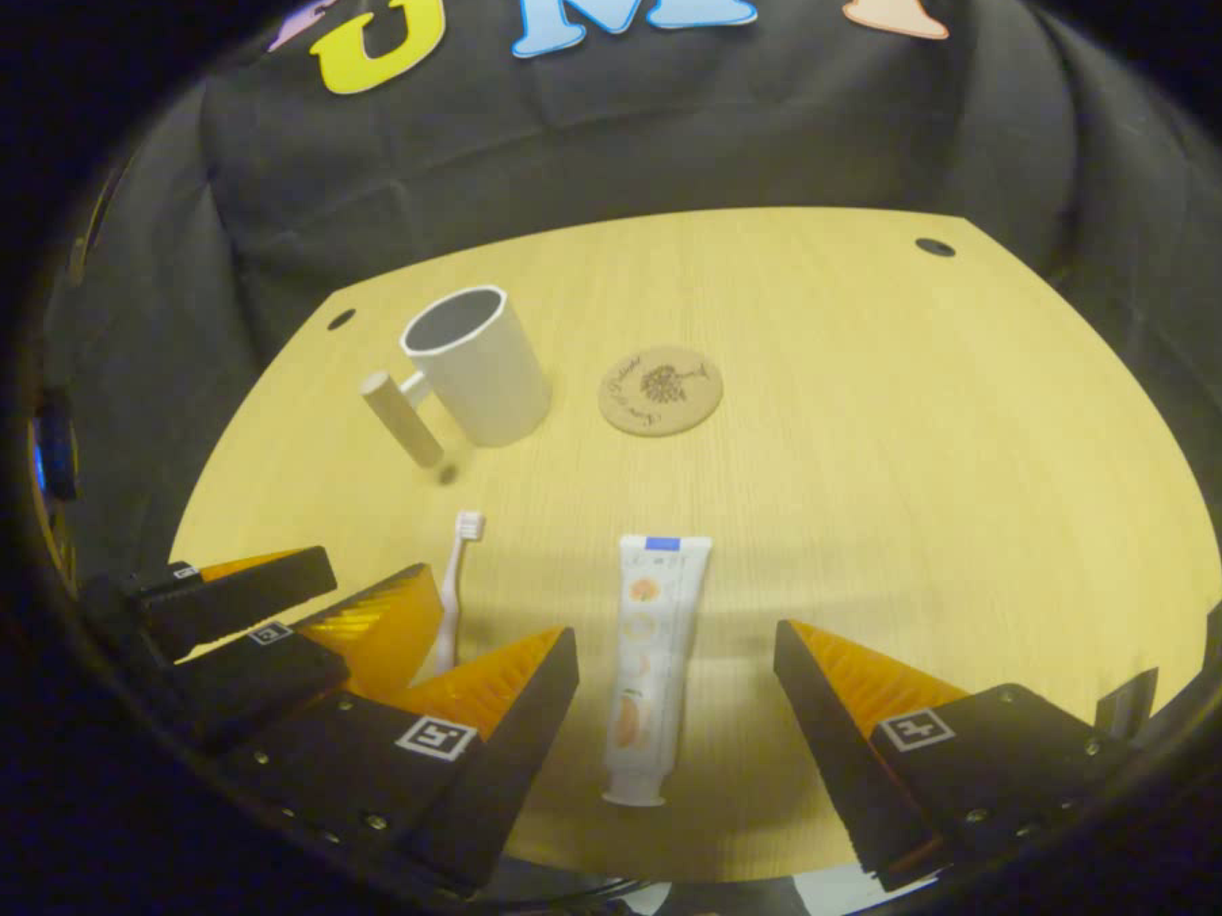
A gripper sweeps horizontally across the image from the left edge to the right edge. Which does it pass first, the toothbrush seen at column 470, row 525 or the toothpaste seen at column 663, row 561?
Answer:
the toothbrush
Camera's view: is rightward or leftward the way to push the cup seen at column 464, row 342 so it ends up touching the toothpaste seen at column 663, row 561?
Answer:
rightward
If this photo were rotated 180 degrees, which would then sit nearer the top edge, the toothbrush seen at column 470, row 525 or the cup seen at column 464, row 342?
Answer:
the toothbrush
